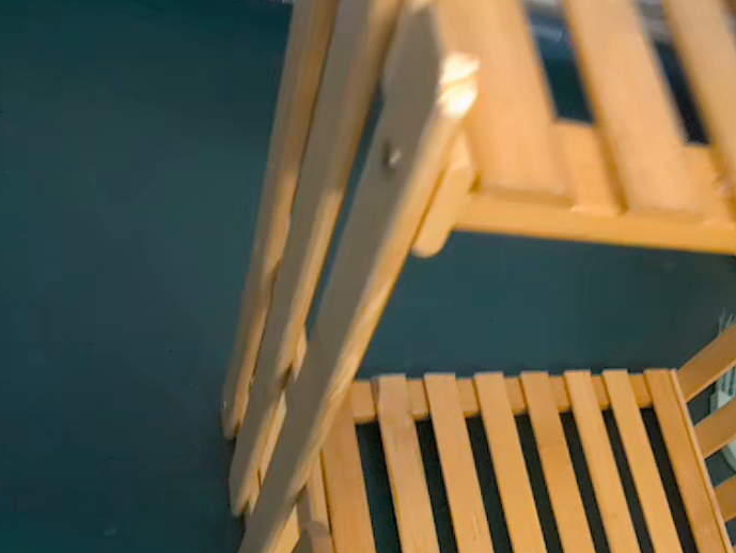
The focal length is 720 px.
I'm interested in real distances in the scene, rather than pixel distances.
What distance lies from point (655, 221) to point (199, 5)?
43.3 centimetres

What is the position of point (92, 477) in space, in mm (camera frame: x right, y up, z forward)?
(-120, -87, 351)

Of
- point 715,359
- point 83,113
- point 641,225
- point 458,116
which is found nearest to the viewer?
point 458,116

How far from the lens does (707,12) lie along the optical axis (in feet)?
0.53

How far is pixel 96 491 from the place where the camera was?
34.8 centimetres

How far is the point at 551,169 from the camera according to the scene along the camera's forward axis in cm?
12.6

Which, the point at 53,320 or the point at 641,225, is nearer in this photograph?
the point at 641,225

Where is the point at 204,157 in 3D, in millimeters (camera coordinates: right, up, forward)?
(-87, 59, 455)

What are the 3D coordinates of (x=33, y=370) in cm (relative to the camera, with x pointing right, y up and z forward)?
(-14.8, -4.4, 37.0)

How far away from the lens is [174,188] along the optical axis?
1.439ft

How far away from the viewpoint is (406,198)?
124mm

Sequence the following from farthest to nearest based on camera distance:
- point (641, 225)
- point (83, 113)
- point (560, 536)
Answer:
1. point (83, 113)
2. point (560, 536)
3. point (641, 225)

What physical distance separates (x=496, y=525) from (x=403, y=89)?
0.30m

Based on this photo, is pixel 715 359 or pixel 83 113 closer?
pixel 715 359

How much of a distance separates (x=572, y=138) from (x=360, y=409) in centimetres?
26.3

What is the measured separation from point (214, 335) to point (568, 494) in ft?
0.68

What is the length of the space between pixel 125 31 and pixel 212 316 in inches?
7.12

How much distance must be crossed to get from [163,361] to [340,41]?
10.26 inches

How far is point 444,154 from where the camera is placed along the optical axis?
11.6cm

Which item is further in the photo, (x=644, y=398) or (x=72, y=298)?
(x=644, y=398)

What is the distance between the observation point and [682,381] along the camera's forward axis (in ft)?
1.43

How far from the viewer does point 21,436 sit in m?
0.35

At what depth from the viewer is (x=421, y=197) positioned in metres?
0.12
